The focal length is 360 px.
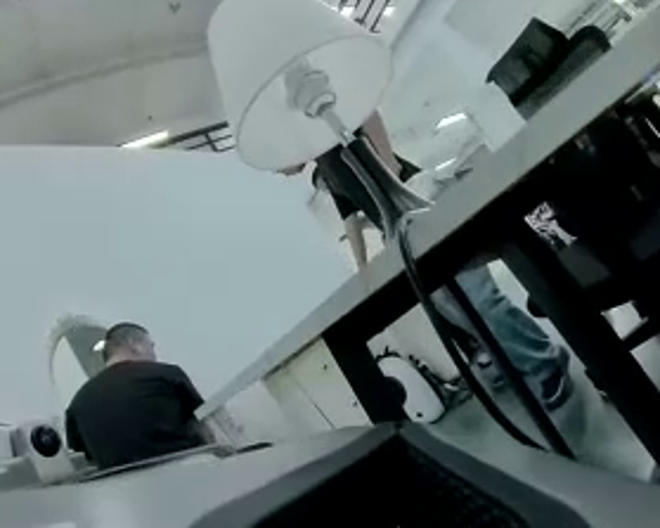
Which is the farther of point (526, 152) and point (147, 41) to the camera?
point (147, 41)

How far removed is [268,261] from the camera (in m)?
2.494

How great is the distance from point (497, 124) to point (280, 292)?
199.1cm

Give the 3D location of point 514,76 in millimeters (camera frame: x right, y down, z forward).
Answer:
(626, -667, 1056)

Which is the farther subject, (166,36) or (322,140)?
(166,36)

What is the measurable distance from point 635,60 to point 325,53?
0.348 meters

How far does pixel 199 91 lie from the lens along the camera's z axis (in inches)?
230.89

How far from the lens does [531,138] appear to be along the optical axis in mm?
121

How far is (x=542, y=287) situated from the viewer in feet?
0.933

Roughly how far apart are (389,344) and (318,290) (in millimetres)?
781

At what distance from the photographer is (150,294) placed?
2.099m

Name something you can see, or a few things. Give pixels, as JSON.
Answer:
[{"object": "lamp", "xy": [292, 69]}]

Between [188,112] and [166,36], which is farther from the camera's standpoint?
[188,112]

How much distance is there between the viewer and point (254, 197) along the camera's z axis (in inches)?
105.12

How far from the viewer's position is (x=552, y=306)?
0.930 feet

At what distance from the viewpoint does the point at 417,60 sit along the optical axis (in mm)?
3326

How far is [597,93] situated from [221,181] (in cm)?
272.4

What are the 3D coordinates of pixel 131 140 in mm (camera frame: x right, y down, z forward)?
(-3547, -2095, 5961)
